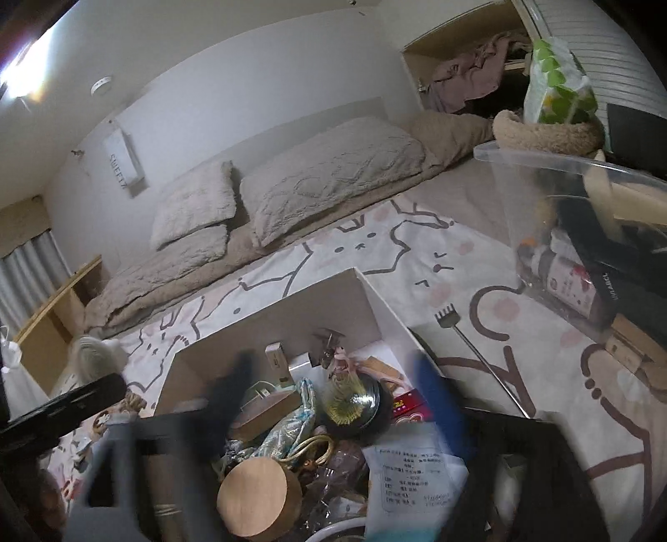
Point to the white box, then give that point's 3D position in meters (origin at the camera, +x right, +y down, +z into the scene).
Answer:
[334, 300], at (-0.002, 0.016, 0.296)

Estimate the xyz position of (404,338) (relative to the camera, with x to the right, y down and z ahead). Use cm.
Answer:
(5.2, 3.9, 18.8)

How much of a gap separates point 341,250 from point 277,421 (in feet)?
1.457

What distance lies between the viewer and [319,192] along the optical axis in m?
0.775

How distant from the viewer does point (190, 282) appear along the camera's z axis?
76.2cm

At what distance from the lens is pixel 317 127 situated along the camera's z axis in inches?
40.41

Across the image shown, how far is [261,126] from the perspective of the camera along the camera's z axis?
3.177 ft

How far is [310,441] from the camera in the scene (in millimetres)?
164

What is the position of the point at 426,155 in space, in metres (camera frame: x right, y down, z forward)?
(0.316, -0.458, 0.775)

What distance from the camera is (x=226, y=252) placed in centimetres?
78.5

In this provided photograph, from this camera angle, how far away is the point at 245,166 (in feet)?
3.372

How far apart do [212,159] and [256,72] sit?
1.531 feet

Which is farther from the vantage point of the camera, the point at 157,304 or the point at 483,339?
the point at 157,304

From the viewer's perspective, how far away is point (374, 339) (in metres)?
0.326

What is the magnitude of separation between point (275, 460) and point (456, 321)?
0.851 ft

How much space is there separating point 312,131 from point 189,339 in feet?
3.315

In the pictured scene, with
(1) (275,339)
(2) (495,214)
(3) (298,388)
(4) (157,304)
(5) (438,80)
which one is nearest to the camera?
(3) (298,388)

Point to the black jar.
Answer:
(354,402)

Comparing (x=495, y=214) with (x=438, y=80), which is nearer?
(x=495, y=214)
